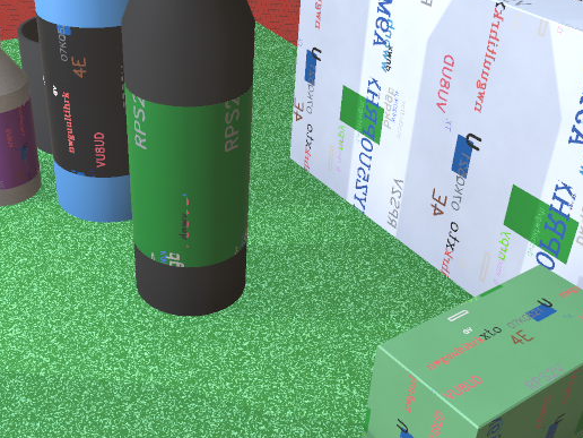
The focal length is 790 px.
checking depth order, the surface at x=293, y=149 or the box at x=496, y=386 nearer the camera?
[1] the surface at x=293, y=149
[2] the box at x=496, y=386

2

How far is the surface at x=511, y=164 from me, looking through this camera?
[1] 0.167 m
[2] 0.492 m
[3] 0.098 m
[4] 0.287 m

2

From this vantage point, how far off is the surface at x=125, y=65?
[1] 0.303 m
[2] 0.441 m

2

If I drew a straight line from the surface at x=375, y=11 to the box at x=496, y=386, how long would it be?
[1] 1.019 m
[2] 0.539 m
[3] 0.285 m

3

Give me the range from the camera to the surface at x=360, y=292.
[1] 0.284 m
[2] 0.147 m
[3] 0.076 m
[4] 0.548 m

4

